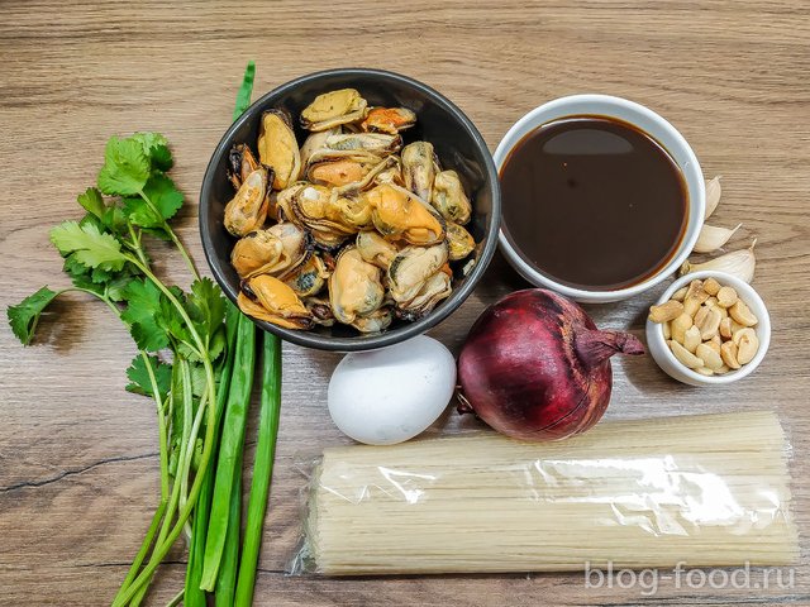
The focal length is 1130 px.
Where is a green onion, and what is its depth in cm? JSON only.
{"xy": [228, 452], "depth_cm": 53.2}
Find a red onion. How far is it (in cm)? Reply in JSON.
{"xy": [539, 366], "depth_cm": 50.4}
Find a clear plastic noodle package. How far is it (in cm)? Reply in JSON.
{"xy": [554, 500], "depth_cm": 52.7}
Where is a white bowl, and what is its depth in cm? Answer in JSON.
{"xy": [644, 125], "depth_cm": 53.4}
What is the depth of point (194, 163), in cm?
56.6
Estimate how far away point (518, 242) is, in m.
0.528
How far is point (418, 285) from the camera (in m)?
0.469
